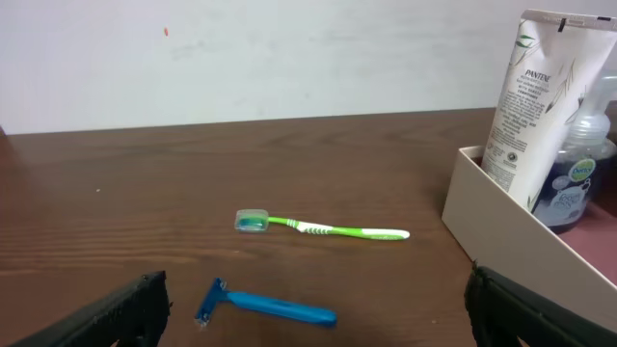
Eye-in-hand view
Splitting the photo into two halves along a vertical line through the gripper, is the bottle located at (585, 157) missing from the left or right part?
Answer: left
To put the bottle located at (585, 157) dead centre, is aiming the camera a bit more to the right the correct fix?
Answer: yes
